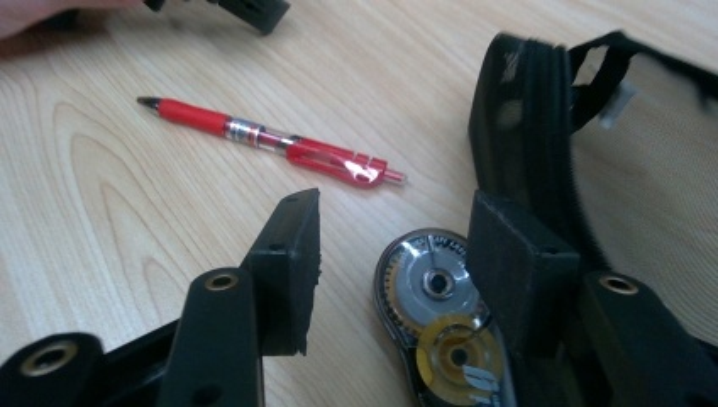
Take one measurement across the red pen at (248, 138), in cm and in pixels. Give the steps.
True size ≈ 13.4 cm
Edge pixels: (157, 112), (402, 182)
Size in pixels = sqrt((402 - 157)^2 + (182 - 112)^2) = 255 px
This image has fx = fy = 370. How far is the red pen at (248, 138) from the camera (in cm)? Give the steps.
Depth = focal length * true size / size in pixels = 370 * 13.4 / 255 = 19.4 cm
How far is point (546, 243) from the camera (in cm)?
7.4
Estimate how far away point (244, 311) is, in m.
0.061
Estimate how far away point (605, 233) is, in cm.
17.6
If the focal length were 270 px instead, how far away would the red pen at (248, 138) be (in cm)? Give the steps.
Depth = focal length * true size / size in pixels = 270 * 13.4 / 255 = 14.2 cm
